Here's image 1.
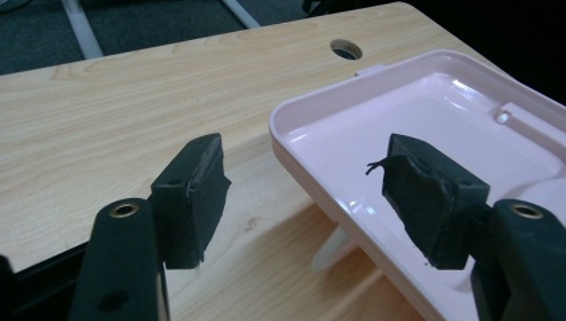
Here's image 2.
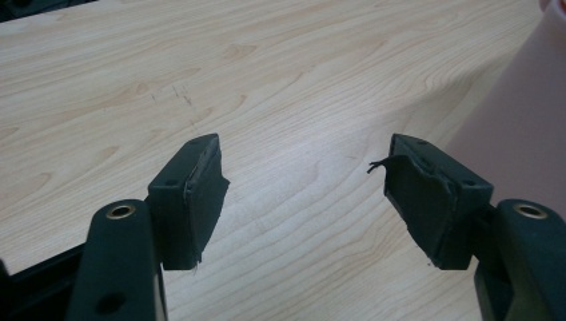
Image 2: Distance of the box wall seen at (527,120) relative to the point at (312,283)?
about 14.9 cm

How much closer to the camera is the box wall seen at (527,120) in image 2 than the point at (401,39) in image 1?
32.9 cm

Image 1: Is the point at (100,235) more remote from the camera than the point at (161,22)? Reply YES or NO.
NO

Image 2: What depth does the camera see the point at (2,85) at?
about 27.0 cm

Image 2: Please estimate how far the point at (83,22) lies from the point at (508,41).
about 49.0 cm

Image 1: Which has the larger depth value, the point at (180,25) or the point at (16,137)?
the point at (180,25)

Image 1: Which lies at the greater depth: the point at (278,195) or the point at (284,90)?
the point at (284,90)

